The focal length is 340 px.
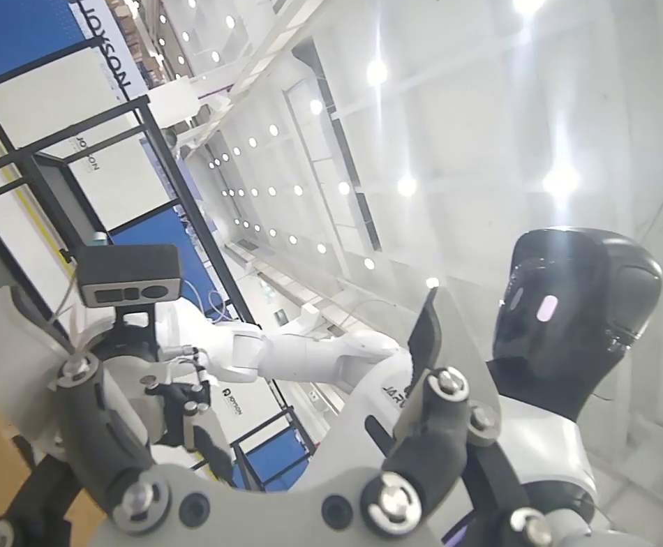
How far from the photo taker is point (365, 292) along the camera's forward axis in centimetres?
696.6

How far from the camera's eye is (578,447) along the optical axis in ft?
1.458

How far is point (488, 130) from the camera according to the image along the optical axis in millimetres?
4530

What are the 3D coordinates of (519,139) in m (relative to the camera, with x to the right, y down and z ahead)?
(2.256, -1.614, 4.399)

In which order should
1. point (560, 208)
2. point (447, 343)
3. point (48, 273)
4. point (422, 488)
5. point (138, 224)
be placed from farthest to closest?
1. point (560, 208)
2. point (138, 224)
3. point (48, 273)
4. point (447, 343)
5. point (422, 488)

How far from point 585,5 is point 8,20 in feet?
16.791

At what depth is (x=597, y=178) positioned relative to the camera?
13.376 feet

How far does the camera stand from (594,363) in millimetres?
486

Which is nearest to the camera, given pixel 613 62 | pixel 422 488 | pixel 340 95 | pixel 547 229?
pixel 422 488

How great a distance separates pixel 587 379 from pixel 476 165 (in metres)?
4.880

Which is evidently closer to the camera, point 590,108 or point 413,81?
point 590,108

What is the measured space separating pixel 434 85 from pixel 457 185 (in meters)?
1.379

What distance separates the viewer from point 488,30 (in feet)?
12.930

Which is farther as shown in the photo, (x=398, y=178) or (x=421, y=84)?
(x=398, y=178)

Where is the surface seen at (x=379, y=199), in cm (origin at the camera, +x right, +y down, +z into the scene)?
(80.7, -127.8, 599.0)

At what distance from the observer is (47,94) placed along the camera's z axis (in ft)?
6.884

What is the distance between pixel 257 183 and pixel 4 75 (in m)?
5.527

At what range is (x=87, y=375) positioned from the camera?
6.7cm

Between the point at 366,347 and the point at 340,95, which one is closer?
the point at 366,347

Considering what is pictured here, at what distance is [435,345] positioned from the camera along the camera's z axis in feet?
0.335

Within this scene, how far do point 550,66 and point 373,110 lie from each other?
2195 millimetres

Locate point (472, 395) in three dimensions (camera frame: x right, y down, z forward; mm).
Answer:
(35, 31, 91)

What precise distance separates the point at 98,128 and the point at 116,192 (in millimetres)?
526
